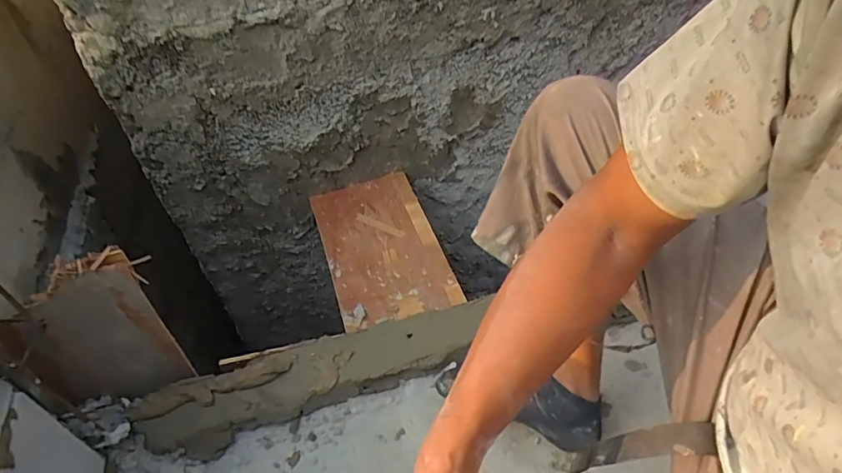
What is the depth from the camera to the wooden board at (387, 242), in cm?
99.2
